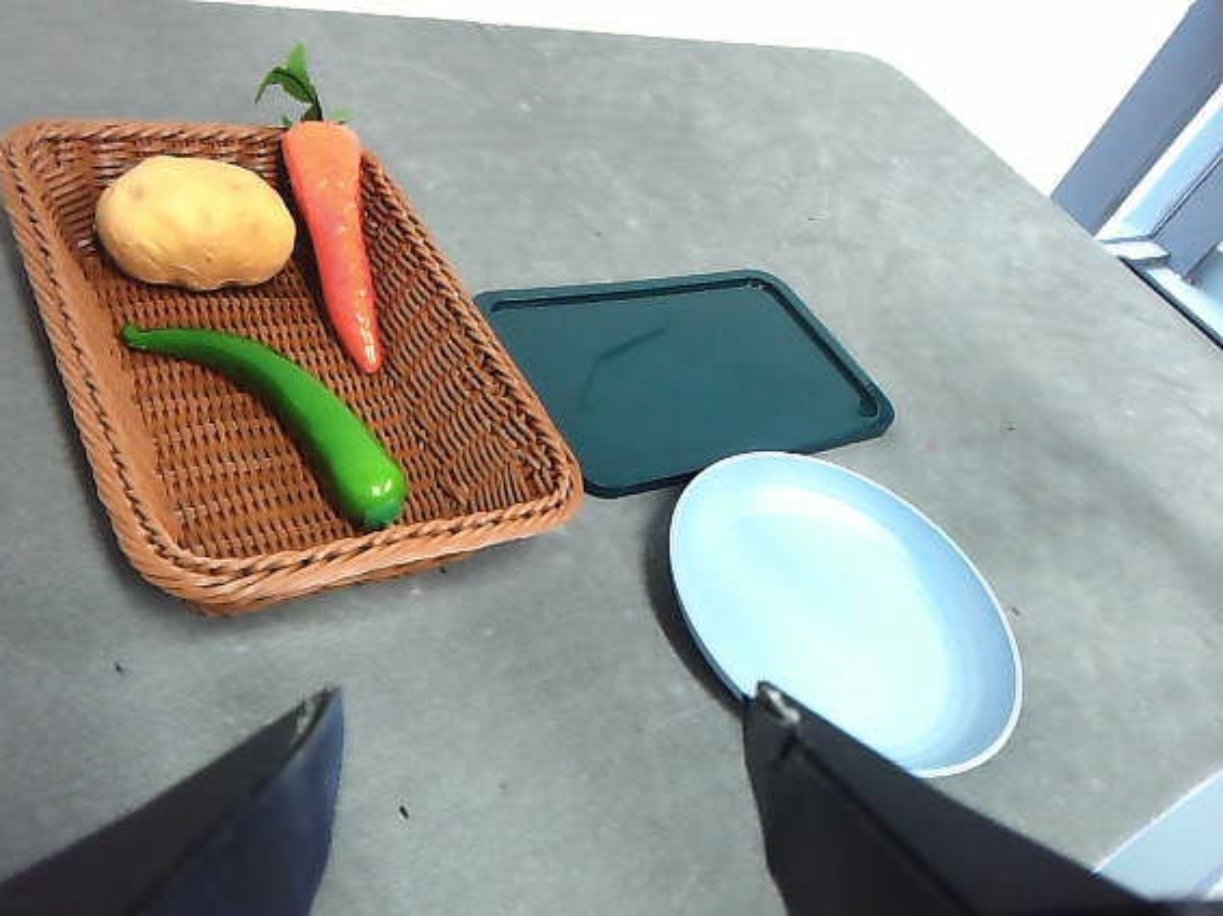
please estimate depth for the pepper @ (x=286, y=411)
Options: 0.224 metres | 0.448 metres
0.448 metres
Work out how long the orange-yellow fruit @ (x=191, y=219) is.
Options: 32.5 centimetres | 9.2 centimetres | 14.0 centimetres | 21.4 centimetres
9.2 centimetres
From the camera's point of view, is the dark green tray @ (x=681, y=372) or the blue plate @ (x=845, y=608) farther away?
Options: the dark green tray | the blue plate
the dark green tray
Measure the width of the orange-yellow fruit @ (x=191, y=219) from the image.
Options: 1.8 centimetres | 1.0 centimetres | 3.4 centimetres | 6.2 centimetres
6.2 centimetres
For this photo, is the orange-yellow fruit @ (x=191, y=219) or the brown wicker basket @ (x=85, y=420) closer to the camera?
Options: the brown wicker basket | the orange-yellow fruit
the brown wicker basket
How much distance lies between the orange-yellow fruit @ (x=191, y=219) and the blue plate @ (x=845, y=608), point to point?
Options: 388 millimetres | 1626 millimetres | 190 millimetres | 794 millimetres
388 millimetres
